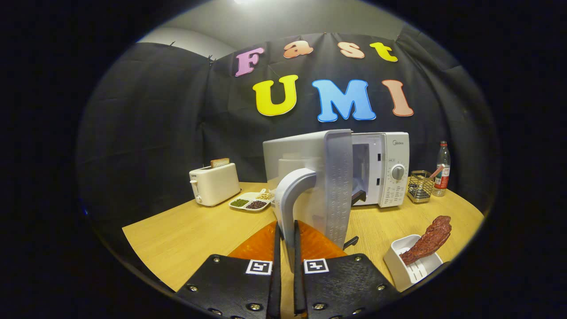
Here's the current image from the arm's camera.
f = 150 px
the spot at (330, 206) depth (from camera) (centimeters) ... 11.8
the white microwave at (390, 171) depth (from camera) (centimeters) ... 29.6
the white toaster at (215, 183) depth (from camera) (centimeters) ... 51.9
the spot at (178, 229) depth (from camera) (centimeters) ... 29.3
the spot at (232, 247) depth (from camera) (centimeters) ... 25.3
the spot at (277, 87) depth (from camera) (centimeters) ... 78.9
